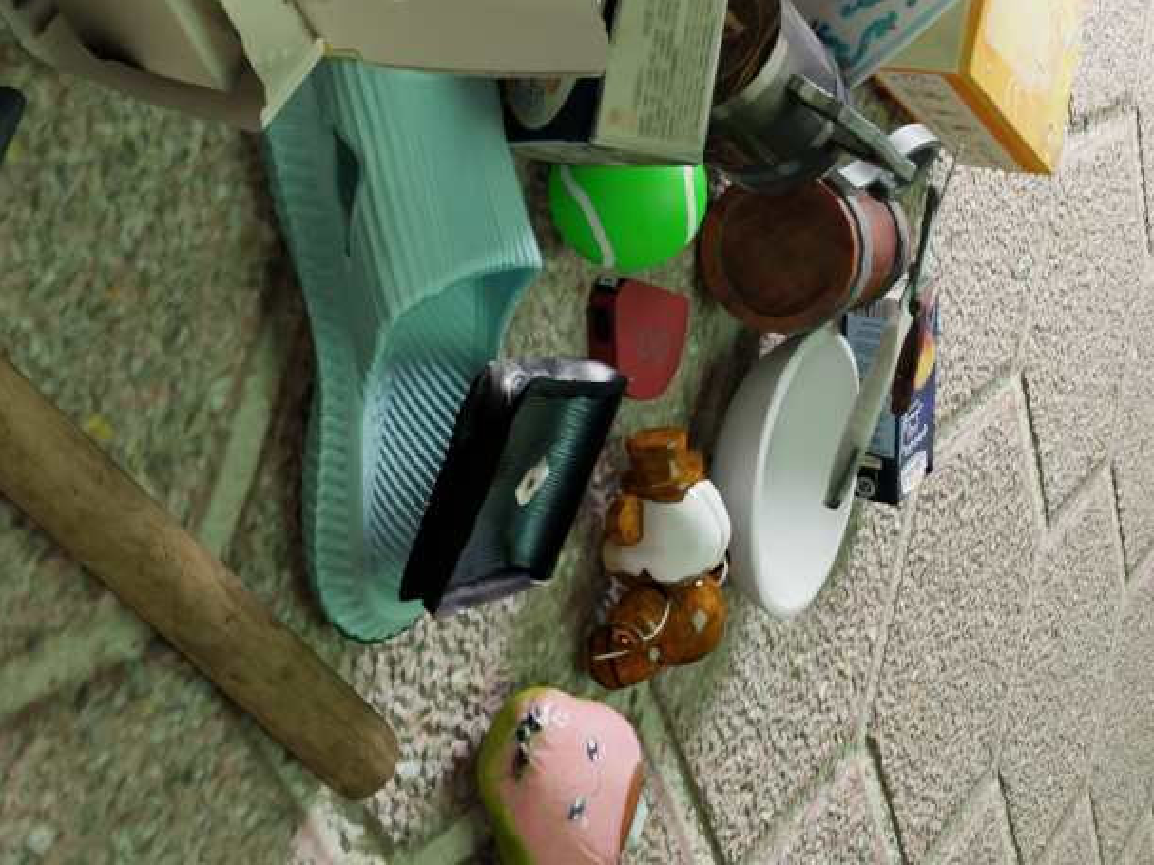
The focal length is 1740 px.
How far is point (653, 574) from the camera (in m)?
0.758
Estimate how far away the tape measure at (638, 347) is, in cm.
78.2
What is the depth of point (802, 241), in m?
0.832
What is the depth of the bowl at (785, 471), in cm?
90.1
